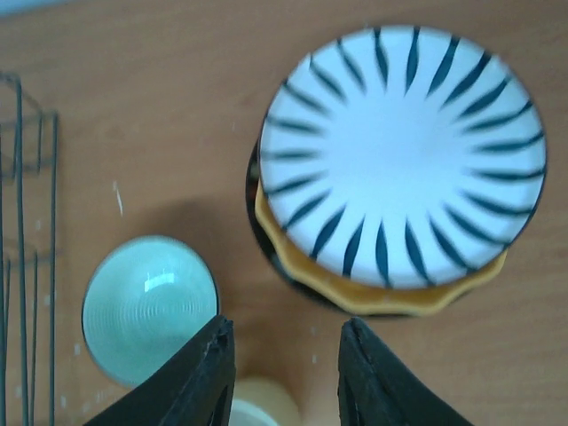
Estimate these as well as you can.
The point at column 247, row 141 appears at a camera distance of 34.8 cm.
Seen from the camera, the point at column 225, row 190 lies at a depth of 34.0 cm.
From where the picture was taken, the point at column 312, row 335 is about 29.8 cm away.
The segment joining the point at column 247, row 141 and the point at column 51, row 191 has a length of 21.6 cm.
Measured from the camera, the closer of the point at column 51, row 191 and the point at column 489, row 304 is the point at column 489, row 304.
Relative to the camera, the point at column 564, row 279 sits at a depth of 28.0 cm.
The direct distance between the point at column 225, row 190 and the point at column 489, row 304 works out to 25.3 cm.
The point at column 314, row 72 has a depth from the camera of 27.7 cm.
